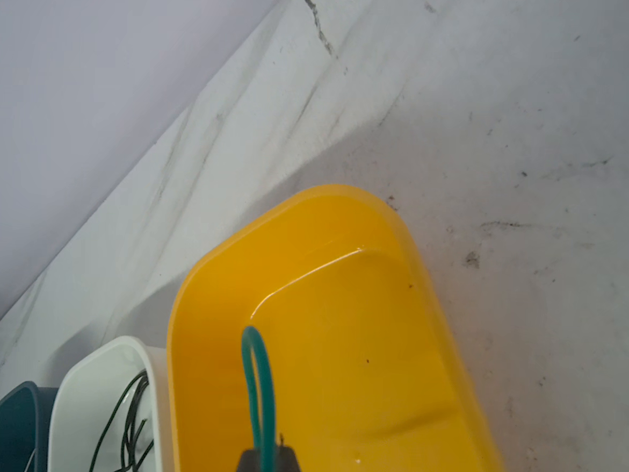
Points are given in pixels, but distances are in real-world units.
how far is it point (164, 128) to point (66, 394)
Tell me briefly. Answer: 29.9 cm
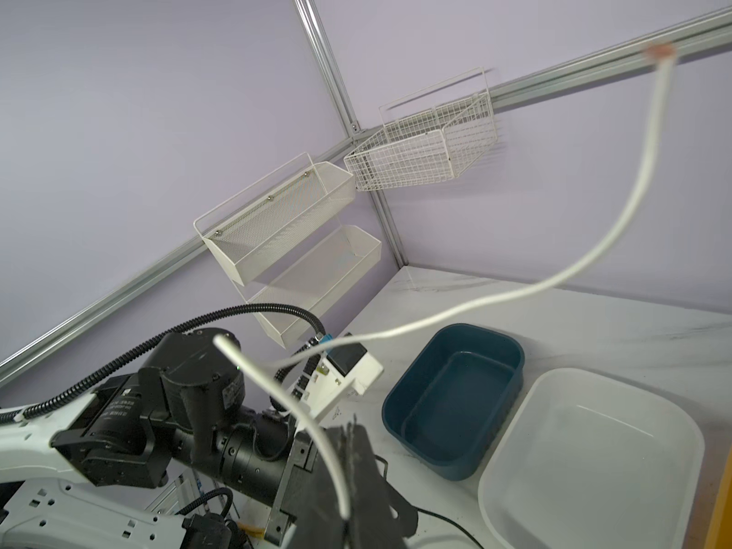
how far is it point (425, 513) to the small printed label at (122, 404)
Tell me briefly. Answer: 41.5 cm
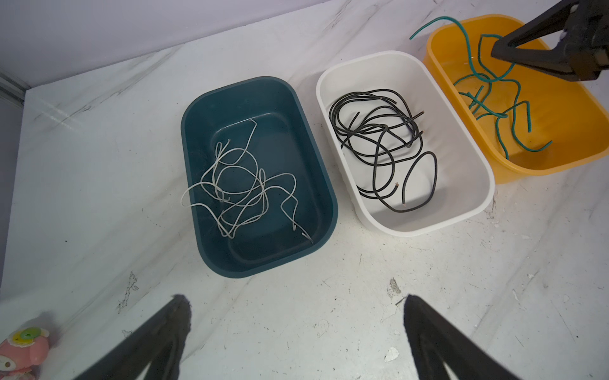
how far is it point (420, 237) to the dark teal bin at (207, 234)
Tell me briefly. Answer: 27.8 cm
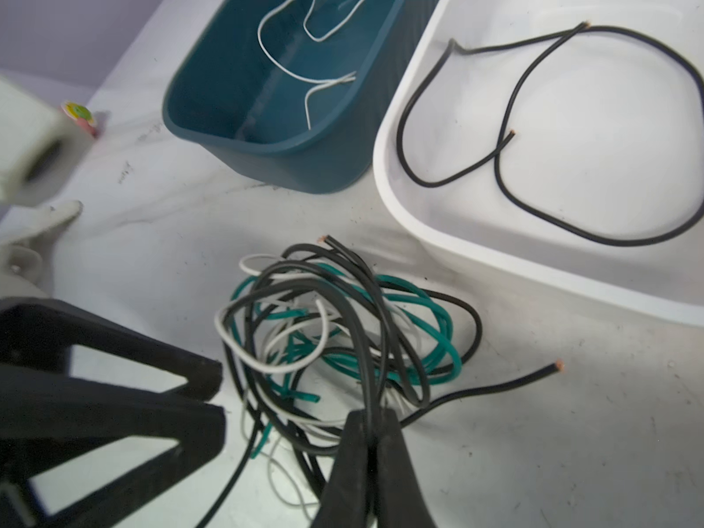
how far is it point (298, 237) to point (658, 145)
Tell me briefly. Answer: 22.4 cm
